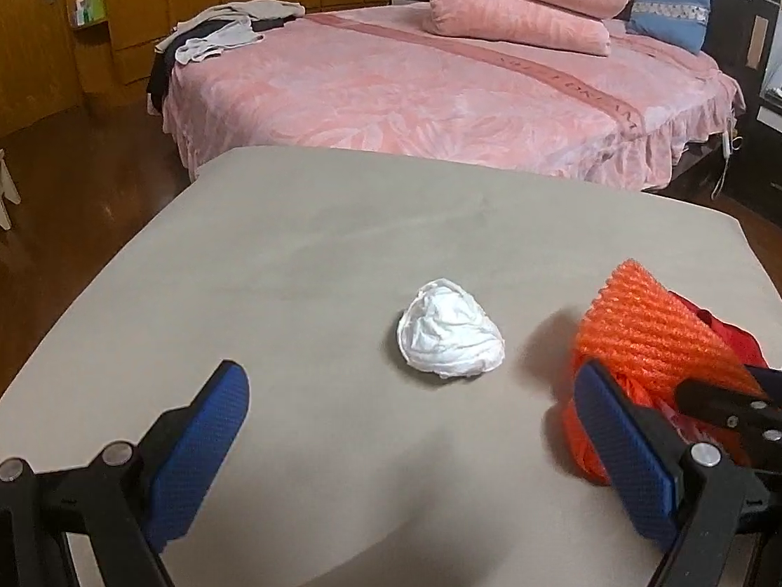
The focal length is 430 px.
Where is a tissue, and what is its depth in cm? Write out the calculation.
Position in the image: (452, 335)
Opposite edges: (414, 298), (477, 376)
Apparent size = sqrt((477 - 414)**2 + (376 - 298)**2) = 100 px
True size ~ 5.2 cm
Depth = focal length * true size / apparent size = 430 * 5.2 / 100 = 22.4 cm
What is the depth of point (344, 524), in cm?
16.2
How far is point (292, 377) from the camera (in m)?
0.225
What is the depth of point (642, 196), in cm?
40.3
